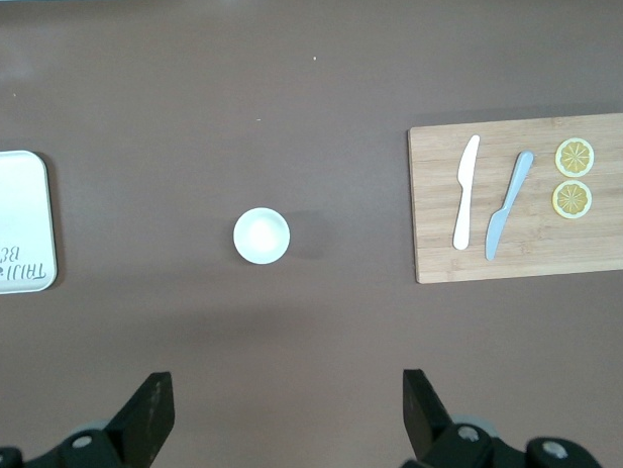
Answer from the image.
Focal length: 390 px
Where in the image do you see a cream tray, and how far from the camera (in centimeters)?
(17, 222), 61 centimeters
Is the gap between the camera and the wooden cutting board at (433, 214) smaller than 40 centimeters?
No.
